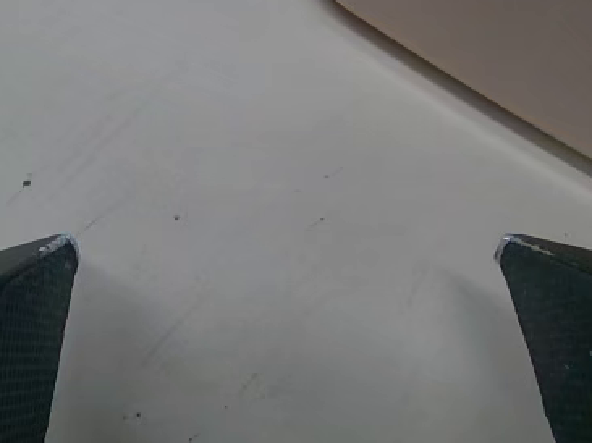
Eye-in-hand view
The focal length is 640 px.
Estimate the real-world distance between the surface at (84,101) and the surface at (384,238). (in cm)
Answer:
6.9
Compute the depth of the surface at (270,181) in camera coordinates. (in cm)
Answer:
13.3
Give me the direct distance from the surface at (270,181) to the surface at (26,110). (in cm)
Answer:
5.3
